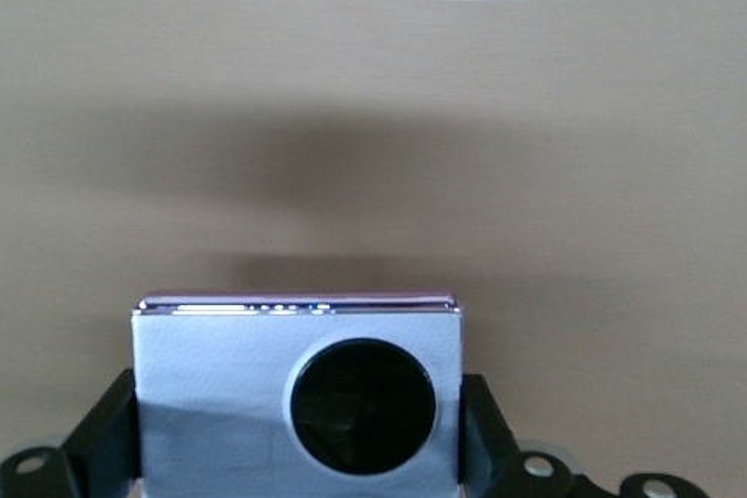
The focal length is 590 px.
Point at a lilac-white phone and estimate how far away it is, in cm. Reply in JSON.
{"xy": [299, 384], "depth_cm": 12.9}
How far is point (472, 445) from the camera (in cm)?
12.6
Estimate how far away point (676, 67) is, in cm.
18.2
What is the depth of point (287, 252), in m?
0.198
